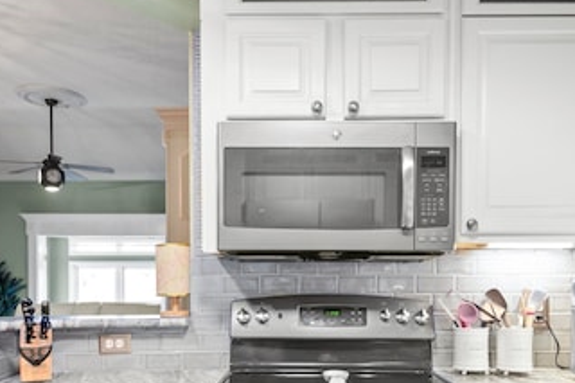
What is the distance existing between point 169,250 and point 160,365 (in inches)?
17.5

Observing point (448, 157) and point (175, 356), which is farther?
point (175, 356)

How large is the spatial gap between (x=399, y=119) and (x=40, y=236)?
254 inches

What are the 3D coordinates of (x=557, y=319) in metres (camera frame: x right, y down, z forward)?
(1.04, 0.49, 1.99)

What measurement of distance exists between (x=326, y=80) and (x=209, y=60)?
39 cm

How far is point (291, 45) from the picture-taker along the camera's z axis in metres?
1.84

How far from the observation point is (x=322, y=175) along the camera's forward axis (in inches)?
68.1

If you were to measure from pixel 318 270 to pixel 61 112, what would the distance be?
4.42 m

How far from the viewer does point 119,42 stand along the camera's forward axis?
3.77m

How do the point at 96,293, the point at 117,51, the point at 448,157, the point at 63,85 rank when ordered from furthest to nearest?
the point at 96,293, the point at 63,85, the point at 117,51, the point at 448,157

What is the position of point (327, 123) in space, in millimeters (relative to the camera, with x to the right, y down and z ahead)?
(132, -209, 1754)

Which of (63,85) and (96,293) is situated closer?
(63,85)

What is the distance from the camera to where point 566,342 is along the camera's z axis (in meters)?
1.96

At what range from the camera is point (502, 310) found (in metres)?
1.89

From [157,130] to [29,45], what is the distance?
219 centimetres

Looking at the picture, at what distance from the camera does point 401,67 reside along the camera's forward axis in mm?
1824

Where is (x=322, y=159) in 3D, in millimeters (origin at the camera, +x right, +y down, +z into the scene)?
(114, -95, 1733)

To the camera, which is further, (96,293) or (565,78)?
(96,293)

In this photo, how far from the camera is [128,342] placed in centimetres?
201

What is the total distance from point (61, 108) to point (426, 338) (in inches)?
185

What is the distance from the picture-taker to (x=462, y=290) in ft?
6.60

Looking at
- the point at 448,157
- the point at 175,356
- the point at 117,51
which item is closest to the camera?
the point at 448,157

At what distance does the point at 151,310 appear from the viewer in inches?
173
